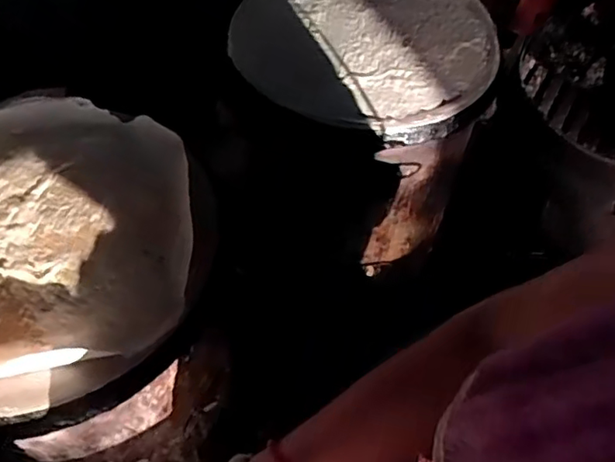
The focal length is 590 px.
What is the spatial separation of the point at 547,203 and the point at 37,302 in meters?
0.925

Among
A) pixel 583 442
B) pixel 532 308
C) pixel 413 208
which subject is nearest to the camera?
pixel 583 442

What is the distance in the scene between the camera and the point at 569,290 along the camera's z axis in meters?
0.355

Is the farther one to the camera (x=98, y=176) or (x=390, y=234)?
(x=390, y=234)

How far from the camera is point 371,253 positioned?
3.439 feet

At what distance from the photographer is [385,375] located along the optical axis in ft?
1.463

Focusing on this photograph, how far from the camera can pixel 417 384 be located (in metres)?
0.430

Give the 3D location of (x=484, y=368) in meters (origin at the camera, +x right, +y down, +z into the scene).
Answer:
(0.090, 0.069, 0.302)

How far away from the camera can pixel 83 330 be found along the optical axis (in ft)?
1.890

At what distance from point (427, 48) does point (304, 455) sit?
2.196ft

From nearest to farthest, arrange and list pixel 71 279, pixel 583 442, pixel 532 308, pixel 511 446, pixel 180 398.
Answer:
1. pixel 583 442
2. pixel 511 446
3. pixel 532 308
4. pixel 71 279
5. pixel 180 398

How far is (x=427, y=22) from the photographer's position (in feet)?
3.141

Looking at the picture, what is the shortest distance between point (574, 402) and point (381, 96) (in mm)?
643

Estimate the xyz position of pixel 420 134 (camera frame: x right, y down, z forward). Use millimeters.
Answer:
(155, -132, 806)

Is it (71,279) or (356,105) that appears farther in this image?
(356,105)

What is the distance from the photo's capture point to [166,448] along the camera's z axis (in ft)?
2.689

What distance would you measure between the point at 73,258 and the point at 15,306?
2.79 inches

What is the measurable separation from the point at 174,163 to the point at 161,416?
308 millimetres

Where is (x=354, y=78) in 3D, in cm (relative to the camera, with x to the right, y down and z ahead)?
(6.7, -21.9, 84.2)

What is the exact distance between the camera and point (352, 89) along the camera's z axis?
830 mm

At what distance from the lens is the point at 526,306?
0.387 metres

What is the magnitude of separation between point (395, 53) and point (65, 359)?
0.622 meters

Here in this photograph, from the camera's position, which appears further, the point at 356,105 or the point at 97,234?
the point at 356,105
